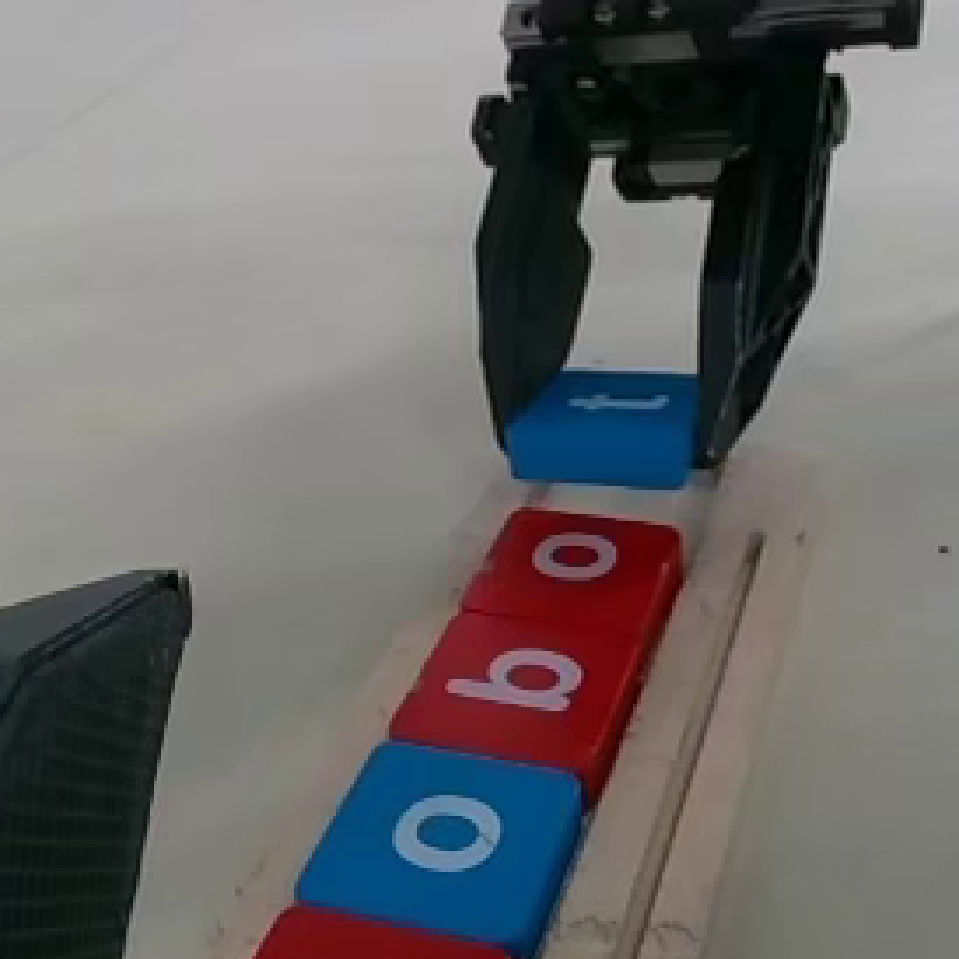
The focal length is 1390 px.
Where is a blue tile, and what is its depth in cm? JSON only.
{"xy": [446, 841], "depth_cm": 18.3}
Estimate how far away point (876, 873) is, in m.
0.201
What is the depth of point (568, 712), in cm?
20.3
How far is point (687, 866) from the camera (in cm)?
18.6
